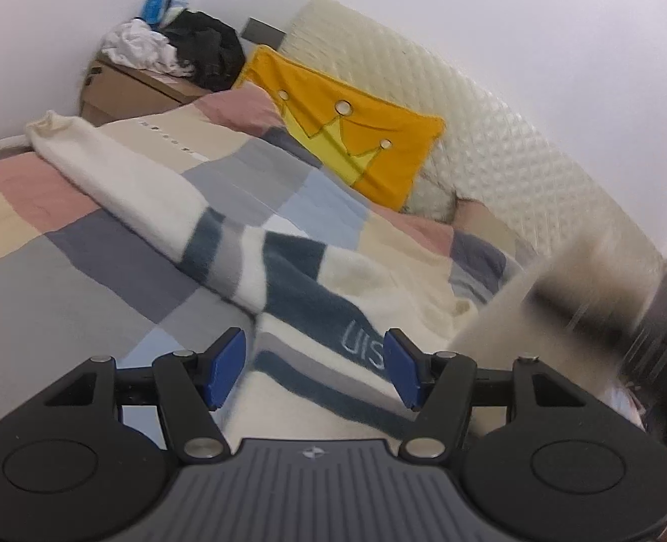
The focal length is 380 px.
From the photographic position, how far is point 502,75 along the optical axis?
109.7 cm

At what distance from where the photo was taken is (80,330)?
274 millimetres

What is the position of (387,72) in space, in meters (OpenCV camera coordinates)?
(0.178, -0.631, 1.085)

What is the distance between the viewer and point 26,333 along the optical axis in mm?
233

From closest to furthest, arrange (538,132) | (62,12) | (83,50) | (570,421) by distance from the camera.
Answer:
1. (570,421)
2. (62,12)
3. (83,50)
4. (538,132)

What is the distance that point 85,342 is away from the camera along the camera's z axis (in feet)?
0.884

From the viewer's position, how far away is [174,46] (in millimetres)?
974

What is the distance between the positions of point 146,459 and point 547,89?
146.6 centimetres

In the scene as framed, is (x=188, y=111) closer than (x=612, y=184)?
Yes

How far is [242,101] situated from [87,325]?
2.535ft

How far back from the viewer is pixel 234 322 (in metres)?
0.403

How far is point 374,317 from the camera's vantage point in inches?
20.21

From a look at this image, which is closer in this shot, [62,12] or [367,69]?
[62,12]

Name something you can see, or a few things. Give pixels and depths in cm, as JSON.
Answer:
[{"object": "bed", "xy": [15, 245], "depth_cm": 28.3}, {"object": "cream sweater", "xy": [296, 285], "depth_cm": 46.5}, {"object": "orange pillow", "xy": [366, 135], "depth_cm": 104.0}, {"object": "cardboard box", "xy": [125, 90], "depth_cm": 92.1}, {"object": "quilted headboard", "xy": [492, 135], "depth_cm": 111.3}]

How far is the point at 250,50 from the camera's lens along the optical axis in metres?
1.192

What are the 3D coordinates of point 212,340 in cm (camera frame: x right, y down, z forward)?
(-12.2, 7.1, 36.6)

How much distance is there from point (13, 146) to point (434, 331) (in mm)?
717

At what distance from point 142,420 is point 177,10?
132.6 cm
